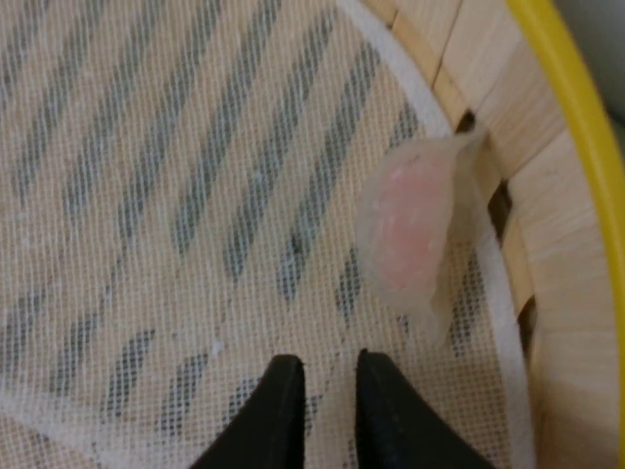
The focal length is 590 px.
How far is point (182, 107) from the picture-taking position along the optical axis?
14.1cm

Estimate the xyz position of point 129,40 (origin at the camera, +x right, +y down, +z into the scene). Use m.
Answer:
(-0.044, -0.047, 0.144)

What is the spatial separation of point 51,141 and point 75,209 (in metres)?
0.018

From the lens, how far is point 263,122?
0.458 feet

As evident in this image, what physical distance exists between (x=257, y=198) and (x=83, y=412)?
6.2 cm

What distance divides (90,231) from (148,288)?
0.019m

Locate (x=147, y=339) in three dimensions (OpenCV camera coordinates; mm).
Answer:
(-37, 24, 133)

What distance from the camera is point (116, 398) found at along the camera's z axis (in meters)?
0.131

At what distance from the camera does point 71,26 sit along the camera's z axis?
14.5 centimetres

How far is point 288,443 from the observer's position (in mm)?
85

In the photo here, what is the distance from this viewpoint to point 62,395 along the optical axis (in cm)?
13.2

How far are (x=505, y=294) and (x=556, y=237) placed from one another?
0.68 inches

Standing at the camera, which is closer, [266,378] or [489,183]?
[266,378]

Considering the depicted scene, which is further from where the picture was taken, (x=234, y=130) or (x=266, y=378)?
(x=234, y=130)

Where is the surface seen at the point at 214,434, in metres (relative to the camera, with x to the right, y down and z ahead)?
(-0.021, 0.044, 0.129)

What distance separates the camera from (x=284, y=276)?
0.440ft

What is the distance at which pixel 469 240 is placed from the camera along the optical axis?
5.24 inches

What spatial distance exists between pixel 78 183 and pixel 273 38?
0.058 m

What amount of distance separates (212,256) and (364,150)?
43 millimetres

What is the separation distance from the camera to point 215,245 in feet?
0.443
